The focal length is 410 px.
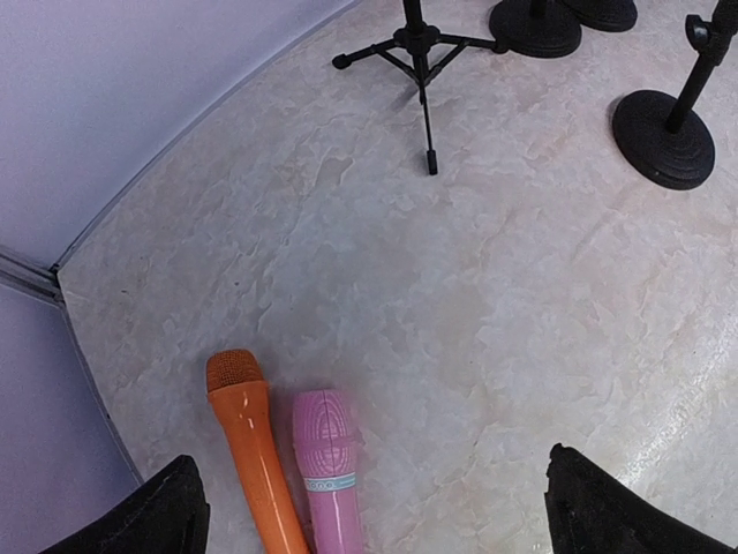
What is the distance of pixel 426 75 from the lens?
35.9 centimetres

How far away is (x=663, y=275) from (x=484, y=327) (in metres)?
0.16

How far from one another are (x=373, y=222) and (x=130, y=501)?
0.30 meters

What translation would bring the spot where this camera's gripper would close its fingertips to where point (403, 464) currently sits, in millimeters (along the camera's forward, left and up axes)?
(183, -23, -86)

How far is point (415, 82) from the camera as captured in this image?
1.225ft

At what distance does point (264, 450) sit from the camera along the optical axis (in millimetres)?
271

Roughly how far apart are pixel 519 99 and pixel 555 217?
133 millimetres

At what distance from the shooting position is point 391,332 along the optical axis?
31.2 centimetres

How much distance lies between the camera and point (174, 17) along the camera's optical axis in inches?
13.53

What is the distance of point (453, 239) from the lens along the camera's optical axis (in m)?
0.33

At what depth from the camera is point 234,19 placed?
394 millimetres

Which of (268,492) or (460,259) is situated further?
(460,259)

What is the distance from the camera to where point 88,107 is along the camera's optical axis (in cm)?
34.6

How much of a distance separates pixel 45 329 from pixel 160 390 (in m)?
0.22

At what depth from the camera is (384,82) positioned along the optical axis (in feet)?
1.30

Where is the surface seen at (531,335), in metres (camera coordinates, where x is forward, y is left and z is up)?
(0.289, -0.121, -0.043)

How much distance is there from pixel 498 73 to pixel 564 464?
0.40 meters

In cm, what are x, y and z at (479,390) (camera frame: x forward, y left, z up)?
(28.4, -8.0, -8.3)

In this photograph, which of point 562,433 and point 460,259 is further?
point 460,259

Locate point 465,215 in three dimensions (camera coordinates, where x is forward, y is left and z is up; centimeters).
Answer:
(33.0, -7.9, 5.2)

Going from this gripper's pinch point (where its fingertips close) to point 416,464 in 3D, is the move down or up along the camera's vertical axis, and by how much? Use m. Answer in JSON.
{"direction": "down", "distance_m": 0.085}

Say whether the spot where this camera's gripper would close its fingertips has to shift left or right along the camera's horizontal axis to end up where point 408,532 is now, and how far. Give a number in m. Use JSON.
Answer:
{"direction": "right", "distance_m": 0.027}

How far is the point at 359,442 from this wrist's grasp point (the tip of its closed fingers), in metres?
0.21

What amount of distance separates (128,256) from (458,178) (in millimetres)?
351

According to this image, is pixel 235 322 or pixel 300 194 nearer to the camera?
pixel 235 322
